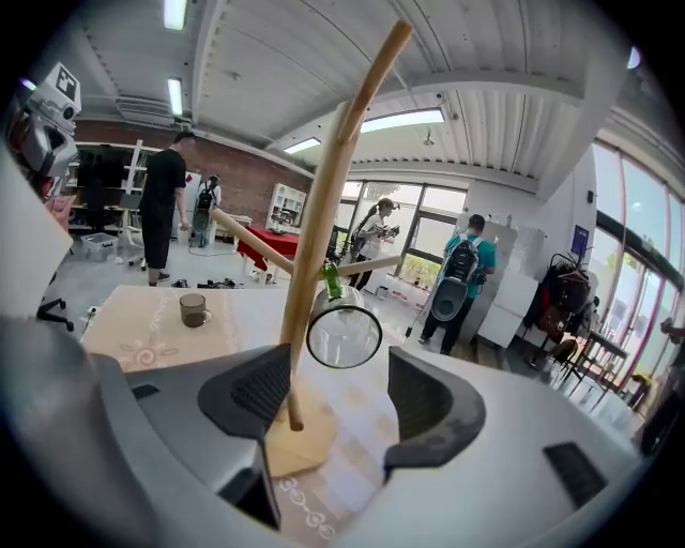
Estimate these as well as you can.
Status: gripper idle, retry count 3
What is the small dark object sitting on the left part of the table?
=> a mug
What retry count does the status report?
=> 3
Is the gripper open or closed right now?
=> open
Distance, the surface at column 430, row 149 to the mug tree at column 320, row 213?
=> About 340cm apart.
Estimate depth: the surface at column 211, row 337.
=> It's 25cm away.
I need to know which is nearer the camera, the mug tree at column 320, row 213 or the surface at column 215, row 293.
=> The mug tree at column 320, row 213 is nearer.
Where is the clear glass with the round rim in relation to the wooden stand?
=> hanging on one of its pegs
